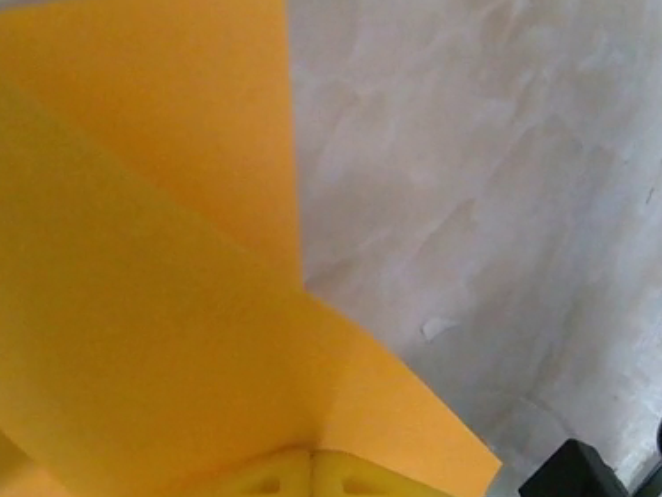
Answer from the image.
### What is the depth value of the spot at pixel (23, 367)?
Around 7.8 centimetres.

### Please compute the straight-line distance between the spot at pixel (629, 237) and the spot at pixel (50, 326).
Approximately 20.3 centimetres.

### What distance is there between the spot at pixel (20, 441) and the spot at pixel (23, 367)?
The distance is about 1.0 centimetres.

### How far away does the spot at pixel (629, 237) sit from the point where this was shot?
Around 23.4 centimetres.

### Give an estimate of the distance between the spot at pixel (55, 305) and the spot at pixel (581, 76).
13.4 centimetres or so.

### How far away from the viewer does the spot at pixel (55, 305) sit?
Somewhere near 7.9 centimetres.

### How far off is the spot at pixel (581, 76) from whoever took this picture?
Its depth is about 16.5 centimetres.

